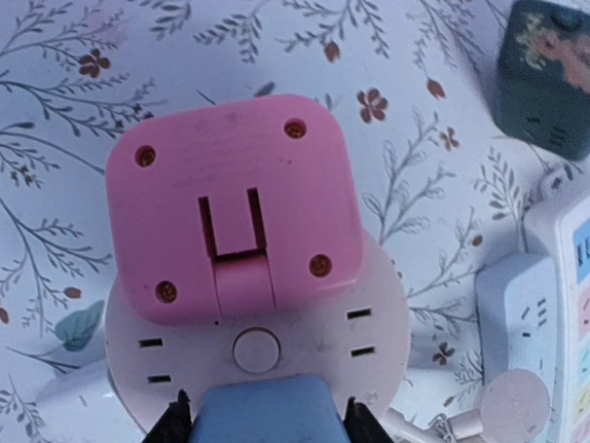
Prompt: To end up at the white power strip seen at (x=562, y=223), does the plug seen at (x=235, y=216) have to move farther from the camera or closer to it?
Response: Farther

Prompt: In this photo, with respect to the white power strip seen at (x=562, y=223), does the plug seen at (x=235, y=216) appear left or right?
Response: Left

Prompt: is the white power strip seen at (x=562, y=223) down or up from the dark green cube adapter seen at (x=547, y=98) in the frame
Response: Down

Prompt: Which direction on screen, down or up, brings the plug seen at (x=235, y=216) to the dark green cube adapter seen at (x=547, y=98)?
Response: Up

Prompt: In this gripper camera view, is the plug seen at (x=235, y=216) narrow enough to fit between fingers that open to 14cm? (Y/N)
Response: Y

Prompt: Which way must the plug seen at (x=235, y=216) move to reach the dark green cube adapter seen at (x=547, y=98), left or right?
Response: Right

